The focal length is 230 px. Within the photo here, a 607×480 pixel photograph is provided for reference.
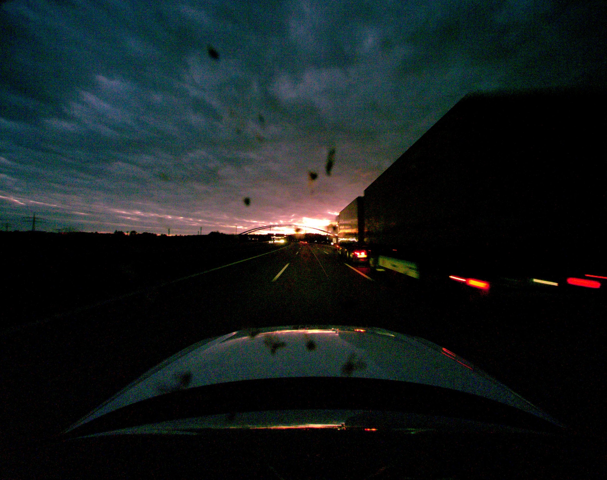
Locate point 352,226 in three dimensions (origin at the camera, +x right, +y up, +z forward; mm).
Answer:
(2815, 771, 14412)

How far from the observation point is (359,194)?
40.0 feet

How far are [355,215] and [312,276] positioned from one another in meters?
5.48

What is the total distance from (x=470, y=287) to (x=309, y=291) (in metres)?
4.05

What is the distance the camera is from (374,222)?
376 inches

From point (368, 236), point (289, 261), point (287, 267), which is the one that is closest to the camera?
point (368, 236)

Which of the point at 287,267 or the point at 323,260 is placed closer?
the point at 287,267

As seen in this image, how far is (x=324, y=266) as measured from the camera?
42.9ft

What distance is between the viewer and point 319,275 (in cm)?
973

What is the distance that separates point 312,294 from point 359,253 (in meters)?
6.56

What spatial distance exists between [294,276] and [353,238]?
19.2 ft

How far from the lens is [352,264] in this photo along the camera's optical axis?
13.8 m

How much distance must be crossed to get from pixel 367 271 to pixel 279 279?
178 inches

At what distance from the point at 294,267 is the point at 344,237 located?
236 inches

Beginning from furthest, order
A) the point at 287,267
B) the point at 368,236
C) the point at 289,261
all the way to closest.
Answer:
the point at 289,261 > the point at 287,267 > the point at 368,236

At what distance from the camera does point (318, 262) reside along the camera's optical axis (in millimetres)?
15863

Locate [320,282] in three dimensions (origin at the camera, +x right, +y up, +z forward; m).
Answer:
(0.46, -1.57, 8.26)

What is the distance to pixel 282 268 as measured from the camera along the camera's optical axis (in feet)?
41.8

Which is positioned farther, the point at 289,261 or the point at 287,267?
the point at 289,261

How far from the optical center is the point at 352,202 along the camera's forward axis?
1419 centimetres

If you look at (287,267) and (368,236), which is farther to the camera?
(287,267)

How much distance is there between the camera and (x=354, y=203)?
1353 cm

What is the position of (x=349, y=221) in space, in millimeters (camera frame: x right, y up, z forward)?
(2808, 1116, 15072)
